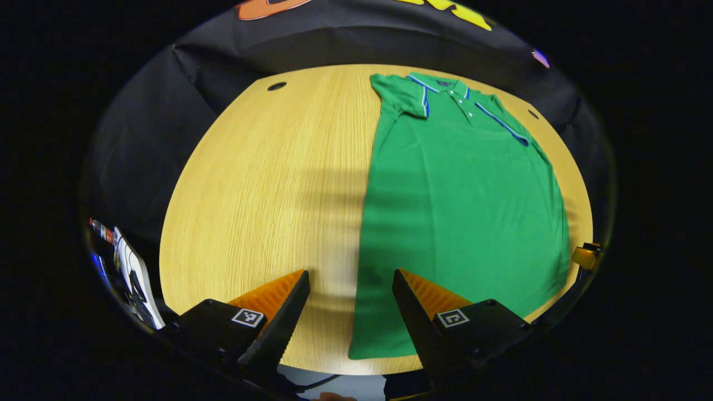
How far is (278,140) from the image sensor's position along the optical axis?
24.2 centimetres

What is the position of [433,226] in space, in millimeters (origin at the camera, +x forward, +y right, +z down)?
(173, 82, 26)

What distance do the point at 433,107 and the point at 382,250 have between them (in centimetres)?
29.5

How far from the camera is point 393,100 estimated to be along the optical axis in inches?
10.41

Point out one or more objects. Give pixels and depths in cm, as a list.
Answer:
- green polo shirt (463, 206): 18.0 cm
- wooden tabletop (268, 184): 20.8 cm

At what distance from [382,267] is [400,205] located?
7.5cm

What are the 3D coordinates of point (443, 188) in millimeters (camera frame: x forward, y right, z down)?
(190, 103, -22)

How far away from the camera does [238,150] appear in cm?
24.0

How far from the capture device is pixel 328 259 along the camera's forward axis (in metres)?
0.17

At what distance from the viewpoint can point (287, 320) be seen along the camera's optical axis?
0.08 metres

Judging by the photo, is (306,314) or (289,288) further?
(306,314)

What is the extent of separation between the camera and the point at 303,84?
0.33m

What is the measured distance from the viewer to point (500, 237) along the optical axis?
0.16 metres

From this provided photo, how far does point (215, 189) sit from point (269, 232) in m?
0.14

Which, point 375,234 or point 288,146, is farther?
point 288,146

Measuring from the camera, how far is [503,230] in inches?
6.37

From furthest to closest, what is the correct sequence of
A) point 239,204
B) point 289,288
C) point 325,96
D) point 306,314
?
point 325,96
point 239,204
point 306,314
point 289,288

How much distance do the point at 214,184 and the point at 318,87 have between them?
31.7 cm
